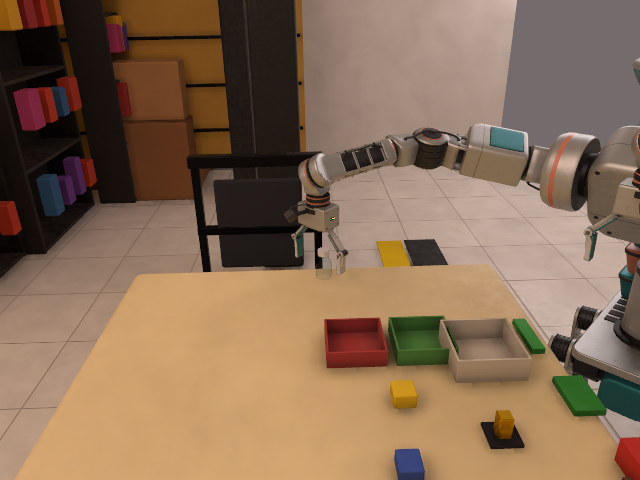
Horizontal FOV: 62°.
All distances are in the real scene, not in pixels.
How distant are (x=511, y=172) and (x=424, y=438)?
77.6 cm

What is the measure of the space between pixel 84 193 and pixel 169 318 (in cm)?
317.4

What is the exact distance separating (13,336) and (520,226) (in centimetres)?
310.8

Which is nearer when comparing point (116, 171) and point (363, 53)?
point (116, 171)

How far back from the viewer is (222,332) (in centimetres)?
125.3

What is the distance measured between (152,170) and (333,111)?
168.3 cm

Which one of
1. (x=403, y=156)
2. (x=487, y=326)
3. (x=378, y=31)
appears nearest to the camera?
(x=487, y=326)

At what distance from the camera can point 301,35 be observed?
3988 mm

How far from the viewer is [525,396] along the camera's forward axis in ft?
3.400

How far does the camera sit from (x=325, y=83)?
183.23 inches

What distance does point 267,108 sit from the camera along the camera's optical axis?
8.989ft

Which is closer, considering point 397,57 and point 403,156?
point 403,156

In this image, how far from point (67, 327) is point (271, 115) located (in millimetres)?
1476

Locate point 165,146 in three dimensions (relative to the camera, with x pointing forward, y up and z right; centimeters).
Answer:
(403.8, 71.5, -118.2)

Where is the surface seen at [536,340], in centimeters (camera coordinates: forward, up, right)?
(117.8, -22.4, 48.3)

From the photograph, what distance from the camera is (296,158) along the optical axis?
6.162ft

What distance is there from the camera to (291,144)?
2.823m

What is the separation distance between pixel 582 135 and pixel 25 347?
2448 mm

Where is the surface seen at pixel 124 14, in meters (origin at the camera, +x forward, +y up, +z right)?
(3.891, 1.663, -1.441)

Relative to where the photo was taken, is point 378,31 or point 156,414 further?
point 378,31

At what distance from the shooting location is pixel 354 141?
4.879 metres

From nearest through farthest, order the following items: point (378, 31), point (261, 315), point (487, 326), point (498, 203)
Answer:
1. point (487, 326)
2. point (261, 315)
3. point (498, 203)
4. point (378, 31)

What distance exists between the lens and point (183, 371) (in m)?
1.124
